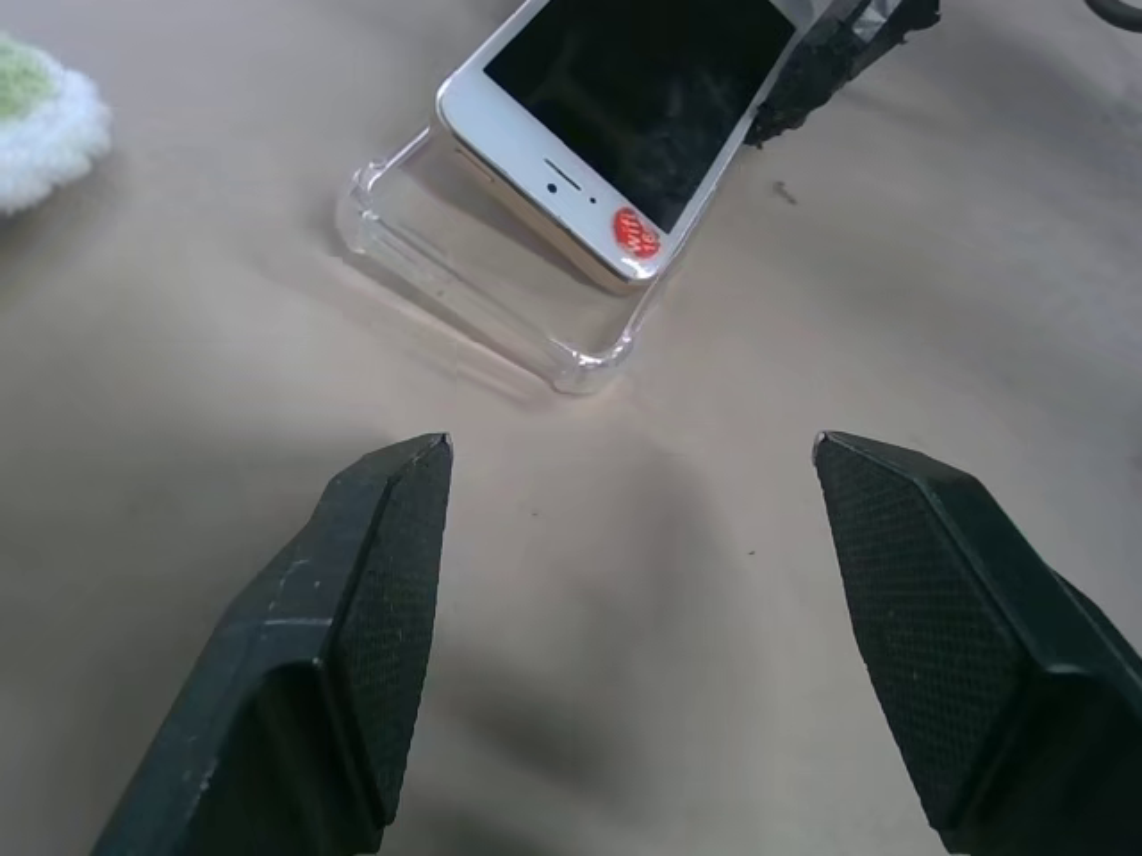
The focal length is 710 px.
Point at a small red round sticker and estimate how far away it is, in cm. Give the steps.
Location: (636, 236)
Endpoints: (616, 217), (655, 254)
Span in the image = sqrt((655 - 616)**2 + (254 - 217)**2) = 54 px
Physical span ~ 1.1 cm
Depth = focal length * physical span / span in the image = 710 * 1.1 / 54 = 14.5 cm
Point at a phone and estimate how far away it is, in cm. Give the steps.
Location: (600, 115)
Endpoints: (500, 30), (730, 159)
Span in the image = sqrt((730 - 500)**2 + (159 - 30)**2) = 264 px
Physical span ~ 5.7 cm
Depth = focal length * physical span / span in the image = 710 * 5.7 / 264 = 15.3 cm
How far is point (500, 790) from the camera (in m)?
0.093
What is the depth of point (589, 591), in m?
0.112
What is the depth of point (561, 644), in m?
0.107
